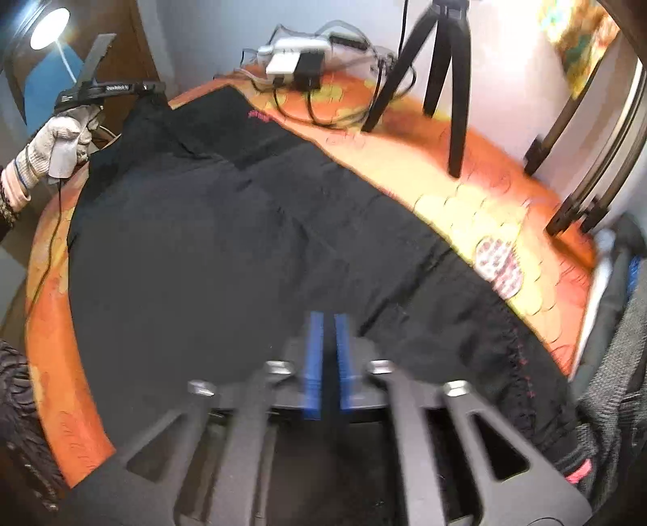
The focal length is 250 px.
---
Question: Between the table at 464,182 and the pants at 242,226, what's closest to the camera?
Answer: the pants

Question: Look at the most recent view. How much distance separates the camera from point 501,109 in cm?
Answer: about 20.8 cm

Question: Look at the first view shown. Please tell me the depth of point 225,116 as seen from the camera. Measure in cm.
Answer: about 28.2 cm

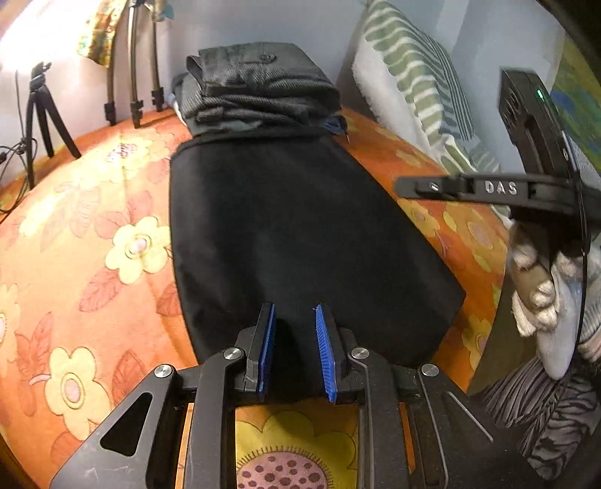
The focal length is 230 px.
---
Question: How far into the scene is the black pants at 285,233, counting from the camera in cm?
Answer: about 16.1 cm

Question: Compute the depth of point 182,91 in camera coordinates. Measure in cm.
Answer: about 25.0 cm

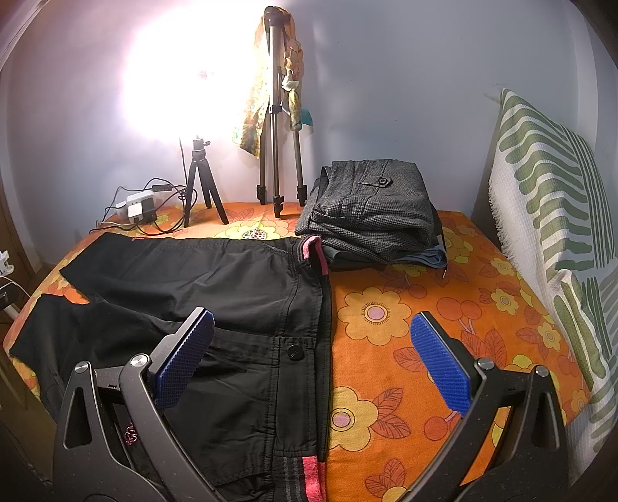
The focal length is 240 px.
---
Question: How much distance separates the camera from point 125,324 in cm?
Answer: about 24.5 cm

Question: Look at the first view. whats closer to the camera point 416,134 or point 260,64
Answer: point 416,134

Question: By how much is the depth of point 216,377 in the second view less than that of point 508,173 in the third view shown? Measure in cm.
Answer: 36.1 cm

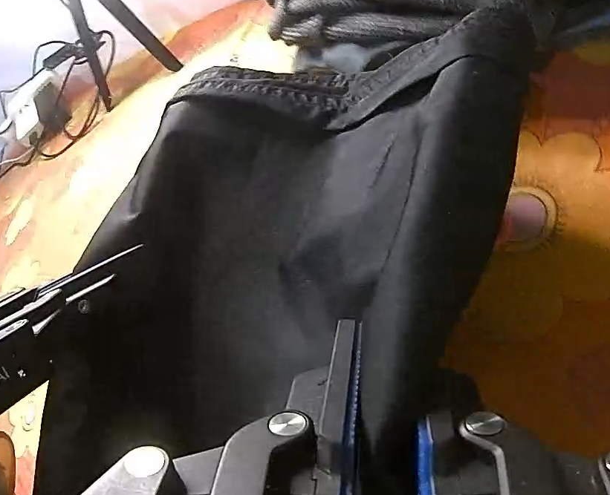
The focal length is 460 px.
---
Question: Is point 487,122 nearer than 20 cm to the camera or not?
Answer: yes

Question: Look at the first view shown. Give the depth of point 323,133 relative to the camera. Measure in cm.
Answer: about 24.6 cm

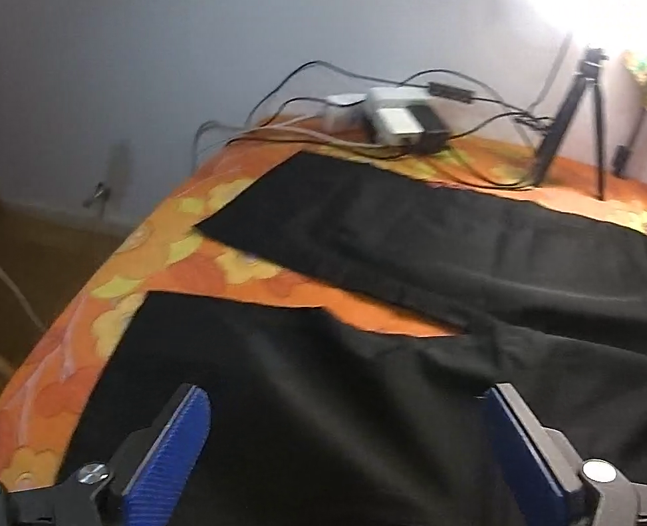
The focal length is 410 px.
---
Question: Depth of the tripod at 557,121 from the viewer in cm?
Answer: about 43.2 cm

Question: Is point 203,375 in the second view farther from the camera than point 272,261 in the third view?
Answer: no

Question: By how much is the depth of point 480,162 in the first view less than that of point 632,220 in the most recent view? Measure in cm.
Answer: 19.7 cm

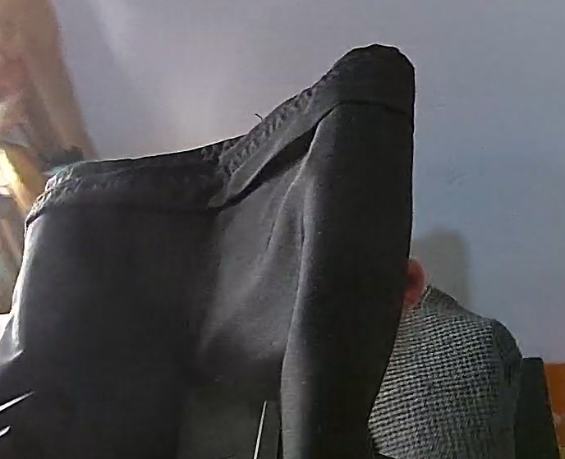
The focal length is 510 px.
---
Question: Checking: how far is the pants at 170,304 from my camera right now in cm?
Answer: about 15.7 cm

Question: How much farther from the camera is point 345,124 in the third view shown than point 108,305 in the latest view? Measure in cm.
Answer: 36.5 cm

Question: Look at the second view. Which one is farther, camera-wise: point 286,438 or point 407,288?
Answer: point 407,288

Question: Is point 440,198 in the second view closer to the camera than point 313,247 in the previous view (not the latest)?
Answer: yes

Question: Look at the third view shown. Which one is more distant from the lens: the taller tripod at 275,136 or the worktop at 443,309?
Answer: the taller tripod

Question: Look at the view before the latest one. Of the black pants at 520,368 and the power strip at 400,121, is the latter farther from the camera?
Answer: yes

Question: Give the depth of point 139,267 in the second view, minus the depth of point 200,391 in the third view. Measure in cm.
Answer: -5.4 cm

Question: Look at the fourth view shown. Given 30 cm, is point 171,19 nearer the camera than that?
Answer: no

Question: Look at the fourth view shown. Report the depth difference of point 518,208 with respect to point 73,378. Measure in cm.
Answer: about 3.3 cm

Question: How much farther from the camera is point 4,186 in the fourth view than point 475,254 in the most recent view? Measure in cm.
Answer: 27.2 cm

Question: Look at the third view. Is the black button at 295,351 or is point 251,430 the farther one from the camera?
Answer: the black button at 295,351

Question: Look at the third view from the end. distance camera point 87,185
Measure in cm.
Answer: about 39.0 cm

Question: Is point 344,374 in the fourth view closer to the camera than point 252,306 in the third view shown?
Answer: yes

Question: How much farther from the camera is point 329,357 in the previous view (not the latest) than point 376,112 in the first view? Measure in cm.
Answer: 4.3 cm

